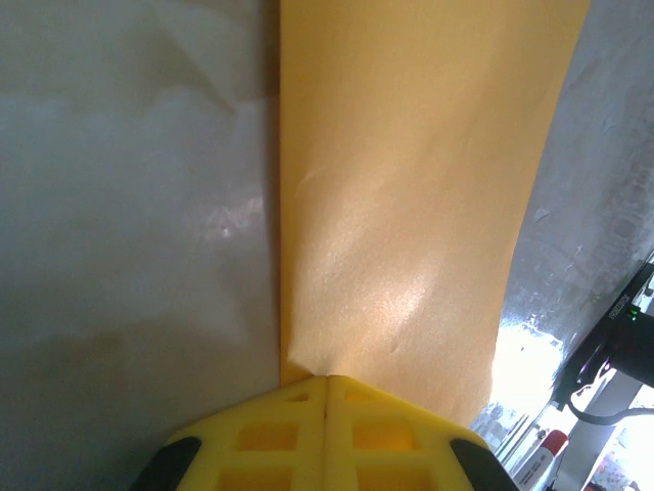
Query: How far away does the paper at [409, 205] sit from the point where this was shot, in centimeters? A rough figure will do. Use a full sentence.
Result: The paper at [409, 205] is at a depth of 9 centimeters.
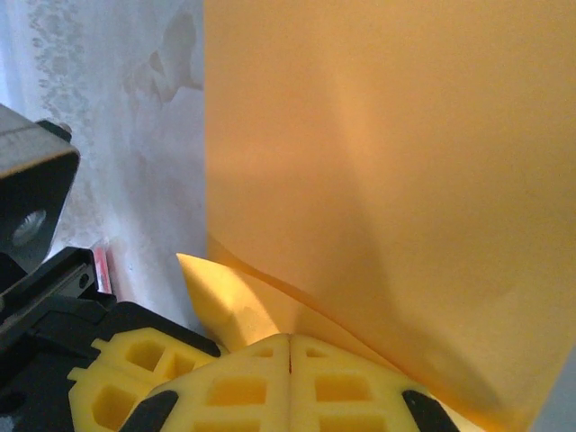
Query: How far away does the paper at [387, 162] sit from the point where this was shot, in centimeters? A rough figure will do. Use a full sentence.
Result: The paper at [387, 162] is at a depth of 7 centimeters.
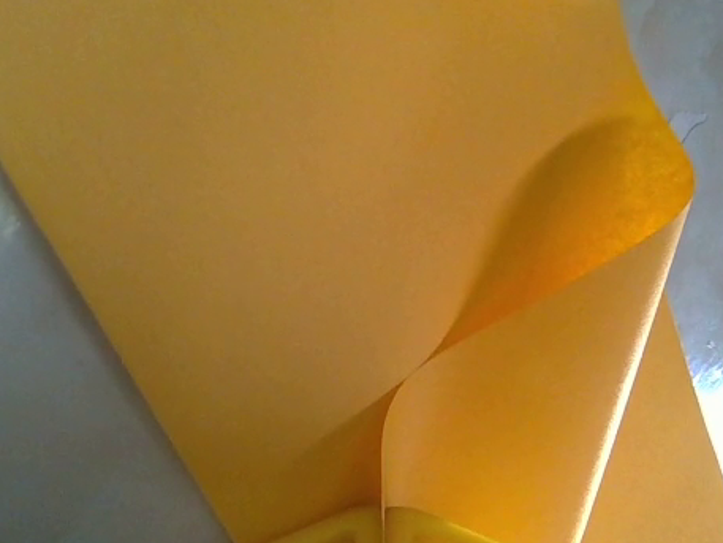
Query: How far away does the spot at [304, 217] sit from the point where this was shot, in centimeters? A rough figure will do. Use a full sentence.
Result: The spot at [304, 217] is at a depth of 8 centimeters.
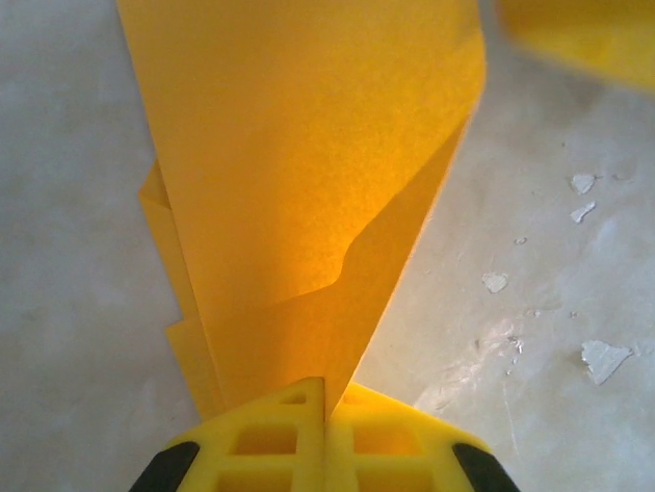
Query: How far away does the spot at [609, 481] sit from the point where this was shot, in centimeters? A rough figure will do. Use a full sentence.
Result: The spot at [609, 481] is at a depth of 12 centimeters.
